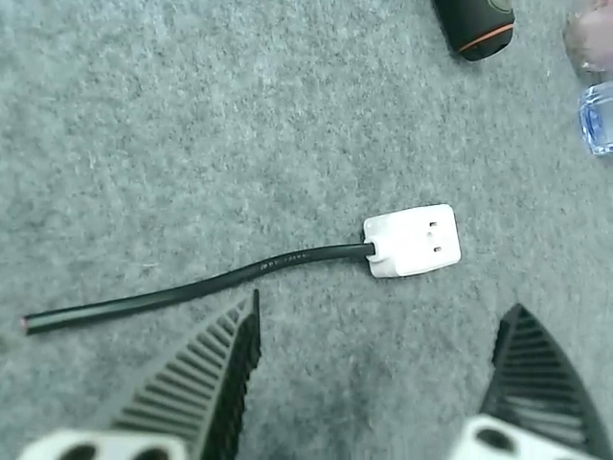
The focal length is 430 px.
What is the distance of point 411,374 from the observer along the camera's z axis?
21.0 cm

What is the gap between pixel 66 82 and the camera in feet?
0.444

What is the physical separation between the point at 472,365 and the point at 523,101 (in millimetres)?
198

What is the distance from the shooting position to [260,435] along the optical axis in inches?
6.25

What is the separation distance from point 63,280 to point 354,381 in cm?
12.2

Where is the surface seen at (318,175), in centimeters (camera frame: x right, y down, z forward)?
(0.6, -2.5, 19.2)

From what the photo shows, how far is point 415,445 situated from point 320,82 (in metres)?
0.175

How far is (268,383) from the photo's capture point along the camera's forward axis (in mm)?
164

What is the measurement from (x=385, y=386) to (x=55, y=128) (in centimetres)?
16.6

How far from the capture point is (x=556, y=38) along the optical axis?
368mm

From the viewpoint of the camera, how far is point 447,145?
253mm

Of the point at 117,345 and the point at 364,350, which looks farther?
the point at 364,350

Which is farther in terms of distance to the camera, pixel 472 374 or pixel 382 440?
pixel 472 374

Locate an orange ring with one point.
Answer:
(486, 37)

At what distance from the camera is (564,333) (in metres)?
0.306

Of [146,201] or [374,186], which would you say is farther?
[374,186]

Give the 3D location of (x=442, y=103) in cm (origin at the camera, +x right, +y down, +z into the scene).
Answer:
(8.0, -7.5, 25.5)

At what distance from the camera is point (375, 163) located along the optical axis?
0.706 ft
